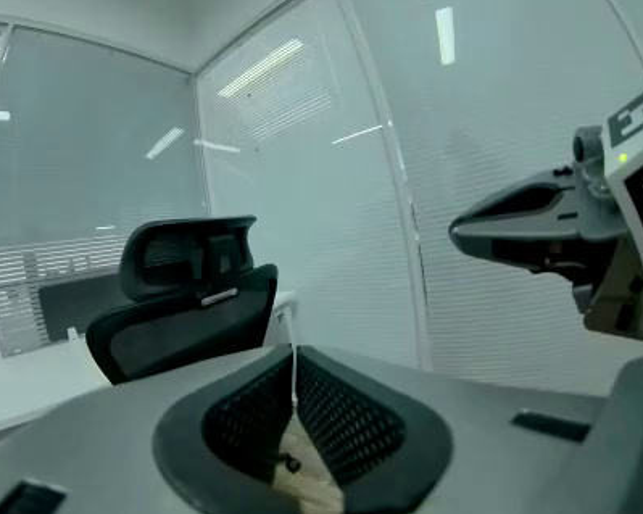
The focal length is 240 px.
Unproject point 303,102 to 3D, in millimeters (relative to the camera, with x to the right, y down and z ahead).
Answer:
(-75, -769, 1063)

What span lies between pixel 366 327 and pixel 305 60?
1.37 m

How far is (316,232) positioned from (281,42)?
108.9 cm

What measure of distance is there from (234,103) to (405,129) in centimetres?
103.3

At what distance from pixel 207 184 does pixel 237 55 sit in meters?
0.88

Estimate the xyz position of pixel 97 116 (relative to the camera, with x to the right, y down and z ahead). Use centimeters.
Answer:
(-114.9, -70.3, 81.7)

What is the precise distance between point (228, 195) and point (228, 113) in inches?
20.84

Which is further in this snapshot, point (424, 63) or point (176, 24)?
point (176, 24)

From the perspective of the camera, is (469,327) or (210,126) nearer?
(469,327)

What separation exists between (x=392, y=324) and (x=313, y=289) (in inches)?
16.37

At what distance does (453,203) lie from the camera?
0.88 m

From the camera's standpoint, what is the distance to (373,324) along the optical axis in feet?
3.71

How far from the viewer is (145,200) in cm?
109.6

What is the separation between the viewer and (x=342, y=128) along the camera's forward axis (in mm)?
1011

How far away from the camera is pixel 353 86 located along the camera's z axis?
0.94 meters

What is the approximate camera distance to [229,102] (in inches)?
49.57

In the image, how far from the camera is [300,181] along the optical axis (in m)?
1.16

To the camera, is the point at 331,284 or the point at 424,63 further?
the point at 331,284

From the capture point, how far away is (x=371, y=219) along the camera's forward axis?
1044mm

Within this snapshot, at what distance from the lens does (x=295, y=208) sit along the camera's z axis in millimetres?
1201

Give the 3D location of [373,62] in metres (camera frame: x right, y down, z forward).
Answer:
(0.250, -0.845, 0.869)
